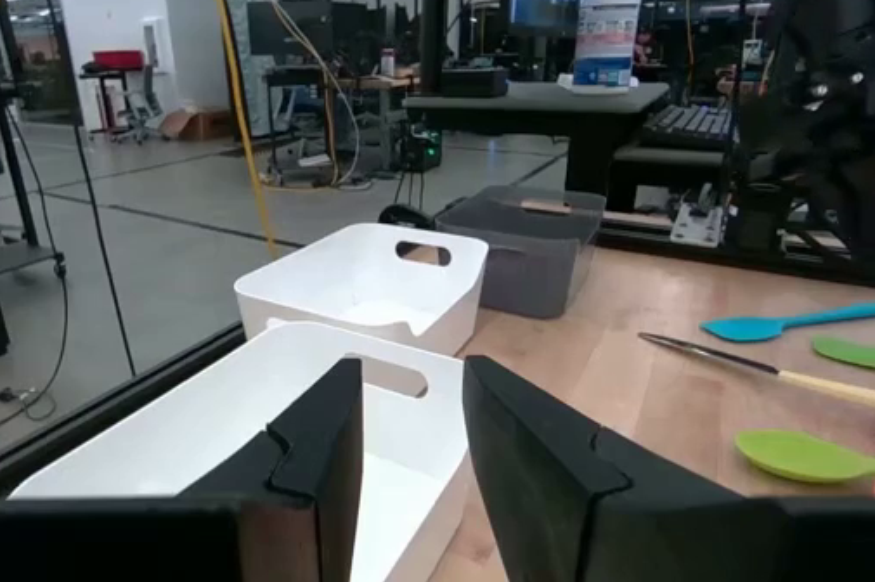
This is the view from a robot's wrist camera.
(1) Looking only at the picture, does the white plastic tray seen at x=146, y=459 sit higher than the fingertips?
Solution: no
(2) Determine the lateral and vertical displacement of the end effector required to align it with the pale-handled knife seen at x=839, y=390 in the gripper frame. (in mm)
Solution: 327mm to the right and 152mm down
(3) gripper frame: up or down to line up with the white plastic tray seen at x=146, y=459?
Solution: down
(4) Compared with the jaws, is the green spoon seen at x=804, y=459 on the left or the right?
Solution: right
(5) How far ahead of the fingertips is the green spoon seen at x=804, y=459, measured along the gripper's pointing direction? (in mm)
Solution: 174mm
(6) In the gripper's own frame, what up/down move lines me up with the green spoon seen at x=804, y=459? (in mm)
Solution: 156mm down
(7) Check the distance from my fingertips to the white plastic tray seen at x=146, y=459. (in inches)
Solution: 8.1in
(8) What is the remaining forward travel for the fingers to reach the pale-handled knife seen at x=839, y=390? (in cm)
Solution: 24.3cm
